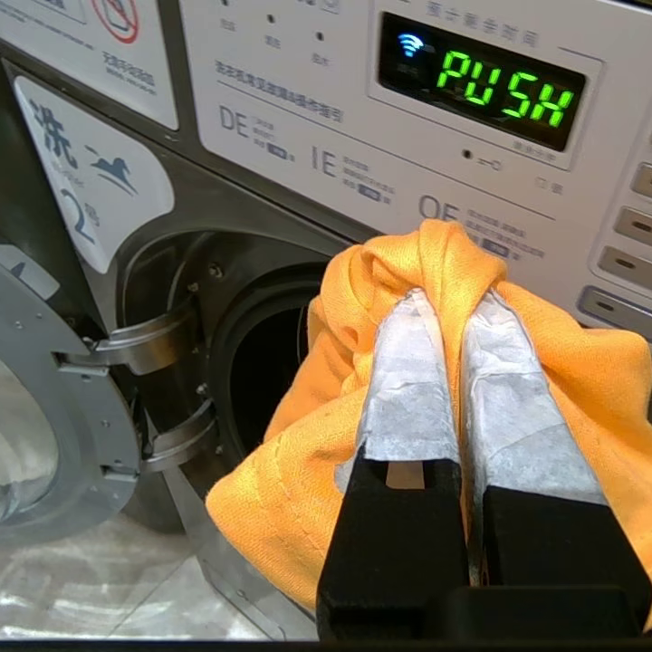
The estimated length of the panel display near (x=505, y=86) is 69 mm.
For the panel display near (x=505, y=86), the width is 23 mm.
